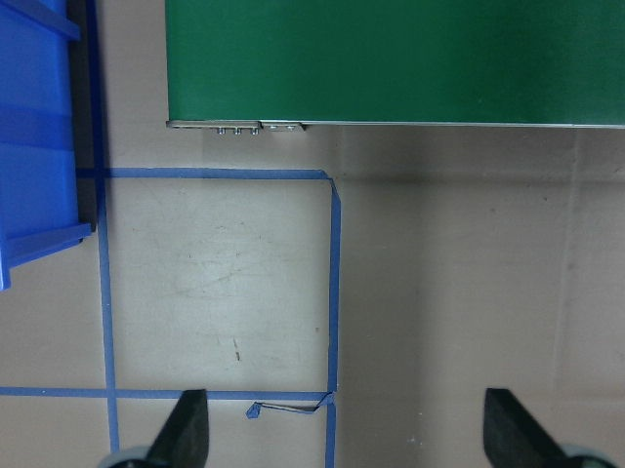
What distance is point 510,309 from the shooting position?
0.48m

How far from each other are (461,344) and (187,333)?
0.29 metres

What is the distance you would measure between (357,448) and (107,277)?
0.33 metres

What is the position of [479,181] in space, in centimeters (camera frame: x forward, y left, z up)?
(45.6, -16.5, 5.5)

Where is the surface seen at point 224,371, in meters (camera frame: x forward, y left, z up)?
(0.488, 0.098, -0.147)

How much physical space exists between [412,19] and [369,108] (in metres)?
0.08

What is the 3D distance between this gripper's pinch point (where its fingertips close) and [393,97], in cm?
28.0

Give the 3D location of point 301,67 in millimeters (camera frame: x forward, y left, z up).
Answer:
(372, 11, 138)

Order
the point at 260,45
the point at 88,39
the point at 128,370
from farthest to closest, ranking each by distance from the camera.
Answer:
the point at 128,370 → the point at 88,39 → the point at 260,45

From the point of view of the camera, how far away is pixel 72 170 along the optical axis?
0.44 meters

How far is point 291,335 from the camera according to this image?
48.2 centimetres

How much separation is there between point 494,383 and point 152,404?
0.37 metres

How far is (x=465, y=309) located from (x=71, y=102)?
447mm

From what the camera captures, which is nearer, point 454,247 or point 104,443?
point 454,247

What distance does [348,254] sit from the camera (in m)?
0.47

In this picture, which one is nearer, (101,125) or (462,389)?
(101,125)

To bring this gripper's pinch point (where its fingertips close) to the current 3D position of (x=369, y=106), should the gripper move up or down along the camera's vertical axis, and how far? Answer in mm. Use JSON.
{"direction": "up", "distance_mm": 165}

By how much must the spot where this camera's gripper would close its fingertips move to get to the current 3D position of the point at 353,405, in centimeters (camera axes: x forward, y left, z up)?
(33.4, -2.9, -12.7)

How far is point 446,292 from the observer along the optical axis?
474 mm

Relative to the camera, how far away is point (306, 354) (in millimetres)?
485

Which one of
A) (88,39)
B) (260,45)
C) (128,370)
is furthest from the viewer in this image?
(128,370)

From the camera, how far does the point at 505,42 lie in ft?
1.21

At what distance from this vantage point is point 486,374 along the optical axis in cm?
48.8

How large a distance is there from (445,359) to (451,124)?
0.825 feet

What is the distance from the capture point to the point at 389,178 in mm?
456

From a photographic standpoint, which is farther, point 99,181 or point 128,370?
point 128,370

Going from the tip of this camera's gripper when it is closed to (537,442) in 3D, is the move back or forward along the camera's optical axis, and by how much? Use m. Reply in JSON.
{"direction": "back", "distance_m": 0.047}
